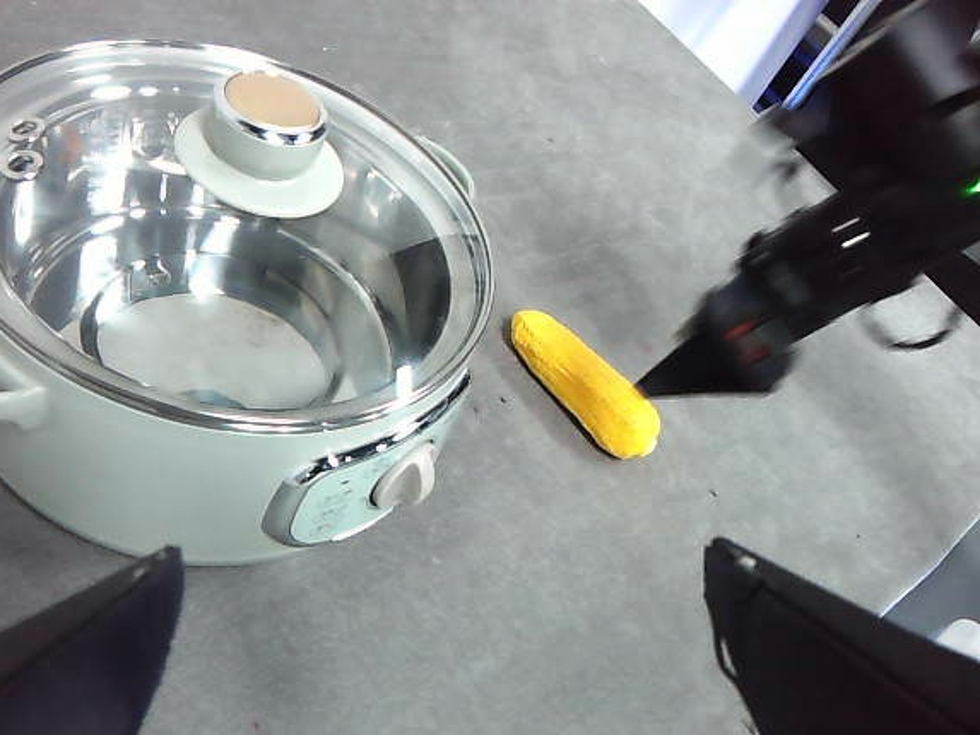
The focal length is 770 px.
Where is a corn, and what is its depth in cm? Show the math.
Location: (621, 419)
Endpoints: (516, 314), (651, 450)
Span in pixels = sqrt((651 - 516)^2 + (450 - 314)^2) = 192 px
Actual span: about 13.6 cm
Depth = focal length * actual span / span in pixels = 770 * 13.6 / 192 = 54.5 cm
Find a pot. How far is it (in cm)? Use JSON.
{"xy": [211, 286], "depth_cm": 47.2}
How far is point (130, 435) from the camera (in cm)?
28.9
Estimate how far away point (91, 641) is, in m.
0.102
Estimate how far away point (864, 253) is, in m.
0.398
